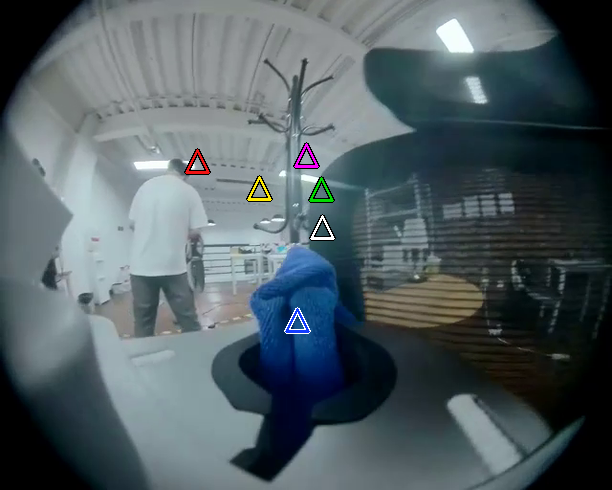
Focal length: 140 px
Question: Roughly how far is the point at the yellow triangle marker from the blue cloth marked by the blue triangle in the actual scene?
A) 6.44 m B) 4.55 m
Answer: B

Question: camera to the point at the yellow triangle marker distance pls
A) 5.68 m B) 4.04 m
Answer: B

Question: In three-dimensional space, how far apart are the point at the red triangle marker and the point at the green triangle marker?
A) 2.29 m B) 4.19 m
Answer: B

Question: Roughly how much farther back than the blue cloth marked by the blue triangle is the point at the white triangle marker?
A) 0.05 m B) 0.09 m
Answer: B

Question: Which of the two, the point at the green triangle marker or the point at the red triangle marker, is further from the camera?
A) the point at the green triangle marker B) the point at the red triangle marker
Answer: B

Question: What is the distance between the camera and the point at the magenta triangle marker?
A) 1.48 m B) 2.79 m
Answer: B

